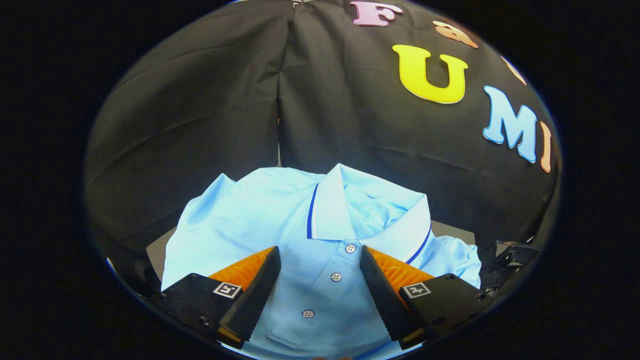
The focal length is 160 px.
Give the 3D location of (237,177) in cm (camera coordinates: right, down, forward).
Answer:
(-34.9, -2.1, 57.8)

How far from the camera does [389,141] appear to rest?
23.10 inches

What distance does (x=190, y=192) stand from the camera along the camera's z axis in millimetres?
445

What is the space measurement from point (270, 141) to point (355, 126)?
0.352 metres

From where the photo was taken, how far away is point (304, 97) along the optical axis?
21.96 inches

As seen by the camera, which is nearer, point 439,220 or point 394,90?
point 394,90

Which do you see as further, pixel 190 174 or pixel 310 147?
pixel 310 147

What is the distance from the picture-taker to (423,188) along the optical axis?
23.94 inches

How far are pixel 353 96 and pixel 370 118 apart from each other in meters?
0.119

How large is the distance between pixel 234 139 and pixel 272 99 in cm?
24.0

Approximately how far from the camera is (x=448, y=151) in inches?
19.31

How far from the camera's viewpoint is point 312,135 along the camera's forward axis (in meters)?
0.634

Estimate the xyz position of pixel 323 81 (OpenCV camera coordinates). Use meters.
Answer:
(-0.005, -0.448, 0.508)

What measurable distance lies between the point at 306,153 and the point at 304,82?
355 mm

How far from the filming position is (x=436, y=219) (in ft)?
2.044

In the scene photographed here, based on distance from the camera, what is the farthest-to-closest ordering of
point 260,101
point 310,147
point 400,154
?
point 310,147
point 400,154
point 260,101

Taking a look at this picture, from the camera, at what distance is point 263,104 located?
0.530 meters
